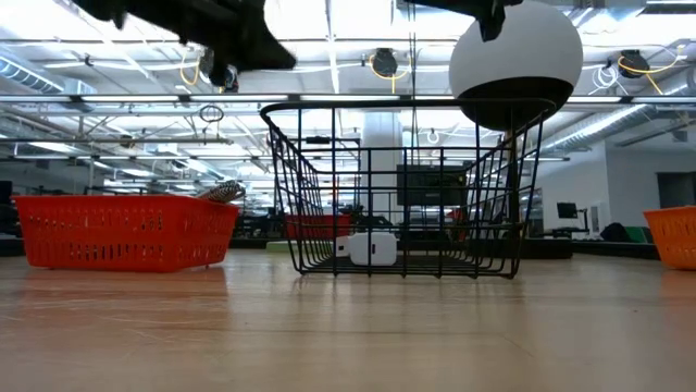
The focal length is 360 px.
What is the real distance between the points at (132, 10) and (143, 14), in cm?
1.1
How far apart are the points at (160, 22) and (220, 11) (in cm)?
6.8
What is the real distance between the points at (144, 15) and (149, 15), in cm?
0.7
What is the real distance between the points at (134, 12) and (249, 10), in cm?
14.0
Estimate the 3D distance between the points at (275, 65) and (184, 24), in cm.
11.8
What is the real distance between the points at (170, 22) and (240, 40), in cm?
8.6
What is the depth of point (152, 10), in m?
0.391
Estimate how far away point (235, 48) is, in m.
0.462
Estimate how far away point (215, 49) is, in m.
0.439
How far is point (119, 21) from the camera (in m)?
0.388
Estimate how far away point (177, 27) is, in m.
0.410
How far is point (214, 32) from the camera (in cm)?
41.7
